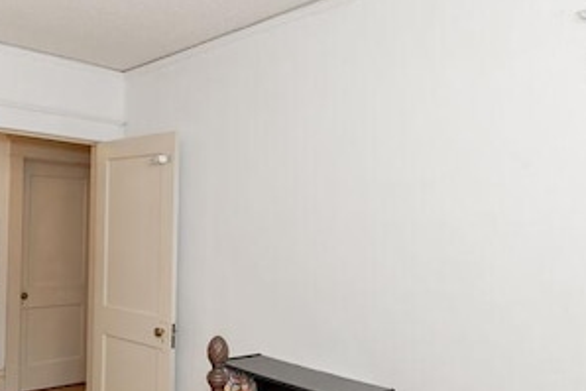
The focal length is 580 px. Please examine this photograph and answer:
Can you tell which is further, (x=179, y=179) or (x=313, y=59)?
(x=179, y=179)

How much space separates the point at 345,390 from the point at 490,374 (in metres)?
0.57

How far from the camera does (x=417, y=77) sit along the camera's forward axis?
2.66 meters

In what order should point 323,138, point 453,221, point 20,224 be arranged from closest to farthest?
point 453,221
point 323,138
point 20,224

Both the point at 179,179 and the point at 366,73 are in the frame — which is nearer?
the point at 366,73

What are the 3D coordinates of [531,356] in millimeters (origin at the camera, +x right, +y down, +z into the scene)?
(838, 595, 2233)

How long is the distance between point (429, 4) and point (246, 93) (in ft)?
3.55

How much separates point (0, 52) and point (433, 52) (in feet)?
8.41

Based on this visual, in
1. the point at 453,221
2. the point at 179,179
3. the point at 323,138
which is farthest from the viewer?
the point at 179,179

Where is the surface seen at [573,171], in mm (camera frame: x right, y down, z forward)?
(923, -60, 2227)

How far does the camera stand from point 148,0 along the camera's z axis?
2943mm

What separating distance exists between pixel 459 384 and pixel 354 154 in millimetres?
1107

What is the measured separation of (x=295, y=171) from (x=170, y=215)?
88 cm

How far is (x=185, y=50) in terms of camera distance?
3.74 meters

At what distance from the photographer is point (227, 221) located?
11.1 ft

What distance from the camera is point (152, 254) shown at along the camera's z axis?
139 inches

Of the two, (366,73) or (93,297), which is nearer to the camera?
(366,73)

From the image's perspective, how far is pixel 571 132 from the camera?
7.38 ft

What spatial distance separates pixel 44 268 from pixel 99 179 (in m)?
1.83

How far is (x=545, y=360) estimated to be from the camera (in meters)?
2.20

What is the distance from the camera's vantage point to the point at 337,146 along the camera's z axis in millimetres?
2912

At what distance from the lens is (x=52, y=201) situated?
210 inches

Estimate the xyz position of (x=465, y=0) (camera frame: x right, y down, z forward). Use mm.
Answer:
(639, -743, 2573)
